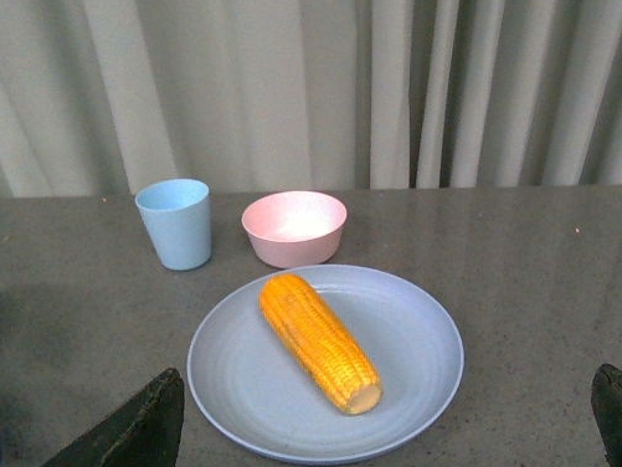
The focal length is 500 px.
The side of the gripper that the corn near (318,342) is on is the left.
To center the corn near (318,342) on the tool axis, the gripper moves 3.0 cm left and 17.1 cm down.
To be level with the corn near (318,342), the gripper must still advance 22.7 cm.
